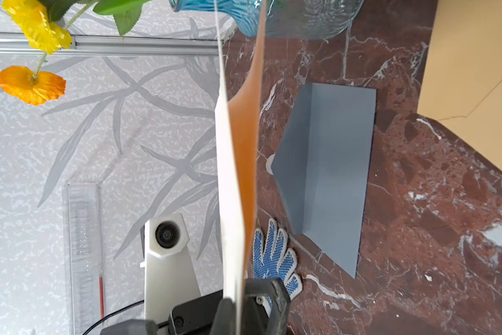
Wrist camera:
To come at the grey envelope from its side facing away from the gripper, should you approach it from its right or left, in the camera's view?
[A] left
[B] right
[B]
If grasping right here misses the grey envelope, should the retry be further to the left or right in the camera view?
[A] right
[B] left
[A]
